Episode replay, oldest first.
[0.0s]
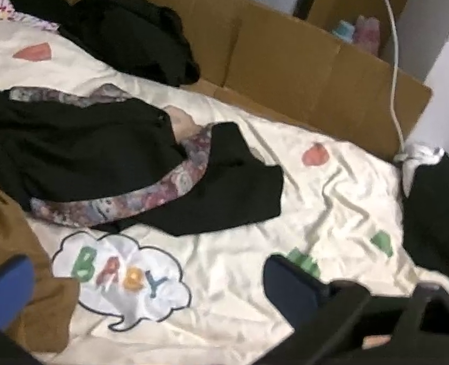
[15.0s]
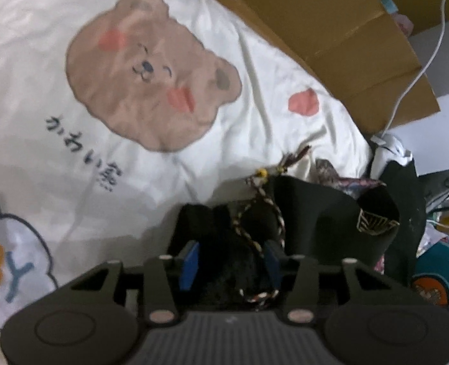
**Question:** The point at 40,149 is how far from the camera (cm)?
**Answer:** Approx. 16.5 centimetres.

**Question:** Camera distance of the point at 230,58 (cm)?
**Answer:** Approx. 29.2 centimetres.

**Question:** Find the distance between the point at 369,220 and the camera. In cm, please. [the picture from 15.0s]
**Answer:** Approx. 30.9 centimetres.

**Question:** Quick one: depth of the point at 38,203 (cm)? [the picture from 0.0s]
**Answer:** Approx. 45.7 centimetres.

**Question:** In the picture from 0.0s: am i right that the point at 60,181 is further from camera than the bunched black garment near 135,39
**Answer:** No.

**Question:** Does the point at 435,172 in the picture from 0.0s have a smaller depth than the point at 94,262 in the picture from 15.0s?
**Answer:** No.

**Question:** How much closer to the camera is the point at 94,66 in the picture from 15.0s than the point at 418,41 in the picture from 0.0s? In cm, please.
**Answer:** 61.2 centimetres.

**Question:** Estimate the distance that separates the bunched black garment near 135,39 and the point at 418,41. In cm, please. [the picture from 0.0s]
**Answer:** Approx. 64.9 centimetres.

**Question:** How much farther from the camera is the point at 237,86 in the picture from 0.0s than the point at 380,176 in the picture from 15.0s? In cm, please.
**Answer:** 47.9 centimetres.

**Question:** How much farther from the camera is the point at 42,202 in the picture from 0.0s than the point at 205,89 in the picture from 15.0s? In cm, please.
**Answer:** 19.5 centimetres.

